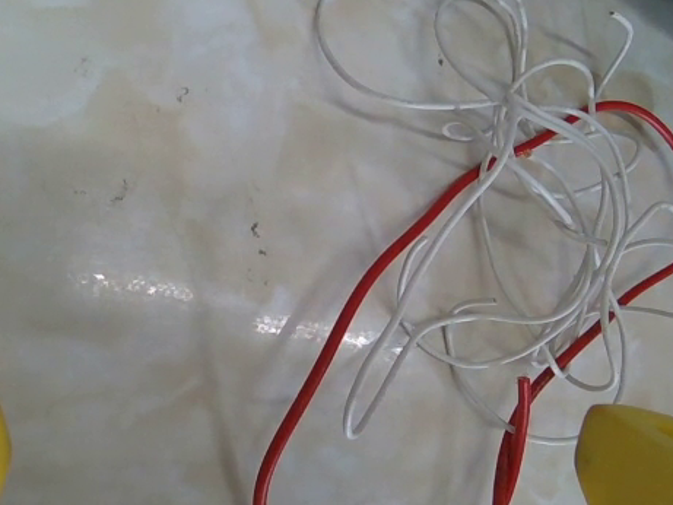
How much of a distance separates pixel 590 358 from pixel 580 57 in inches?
4.16

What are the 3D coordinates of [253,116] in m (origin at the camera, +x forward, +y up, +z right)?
(0.142, 0.034, -0.021)

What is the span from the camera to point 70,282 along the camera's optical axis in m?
0.120

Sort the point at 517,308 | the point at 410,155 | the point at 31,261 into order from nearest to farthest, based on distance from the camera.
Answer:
the point at 31,261, the point at 410,155, the point at 517,308

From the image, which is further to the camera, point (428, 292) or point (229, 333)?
point (428, 292)

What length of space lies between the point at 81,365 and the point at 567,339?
154 mm

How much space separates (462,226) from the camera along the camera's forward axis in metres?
0.178

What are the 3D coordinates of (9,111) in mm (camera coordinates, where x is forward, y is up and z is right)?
(113, 29, -69)

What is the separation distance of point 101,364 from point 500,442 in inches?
4.85

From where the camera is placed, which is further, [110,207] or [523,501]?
[523,501]

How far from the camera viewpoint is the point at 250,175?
0.465 ft

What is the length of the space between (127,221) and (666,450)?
10.6 cm

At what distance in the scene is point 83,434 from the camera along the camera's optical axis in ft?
0.398

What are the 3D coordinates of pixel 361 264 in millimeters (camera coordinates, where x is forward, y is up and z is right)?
(158, -3, 7)

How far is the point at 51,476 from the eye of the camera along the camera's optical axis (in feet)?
0.387

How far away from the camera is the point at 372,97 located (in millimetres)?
161

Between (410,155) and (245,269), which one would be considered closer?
(245,269)

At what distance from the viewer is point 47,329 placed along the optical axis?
0.385 ft

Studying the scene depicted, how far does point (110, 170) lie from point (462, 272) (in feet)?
0.347

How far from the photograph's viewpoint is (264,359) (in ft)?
0.471

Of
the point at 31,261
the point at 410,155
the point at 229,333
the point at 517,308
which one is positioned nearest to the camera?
the point at 31,261

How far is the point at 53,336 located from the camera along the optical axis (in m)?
0.118

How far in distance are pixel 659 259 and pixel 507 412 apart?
0.309 ft
